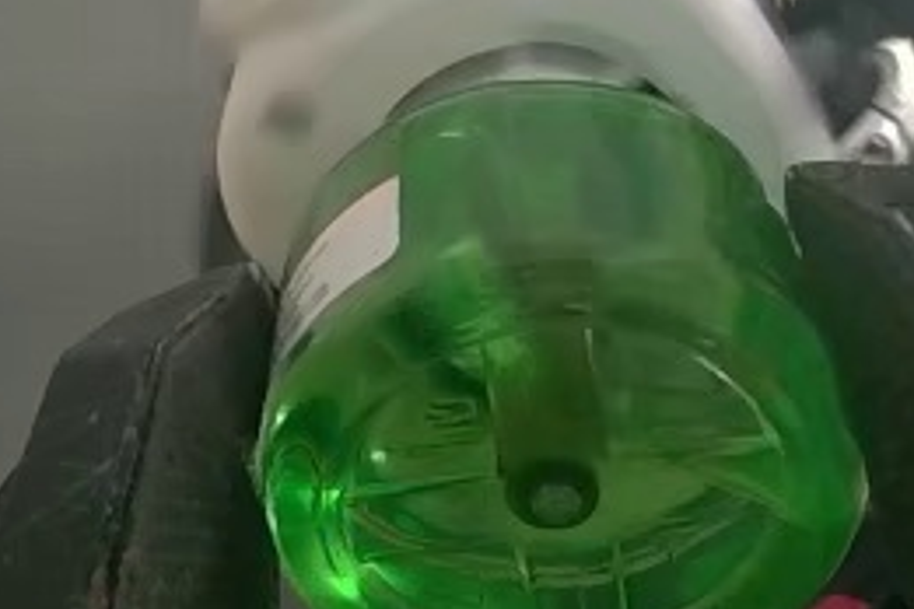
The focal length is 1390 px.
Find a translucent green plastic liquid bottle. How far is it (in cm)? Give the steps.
Location: (558, 393)
Opposite edges: (259, 490), (804, 309)
Size in the image = sqrt((804 - 259)**2 + (490 - 309)**2) = 574 px
Real size ~ 4.0 cm
Depth = focal length * real size / size in the image = 1390 * 4.0 / 574 = 9.7 cm
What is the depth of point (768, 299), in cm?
9.4
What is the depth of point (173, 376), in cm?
8.8
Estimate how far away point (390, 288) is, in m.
0.093
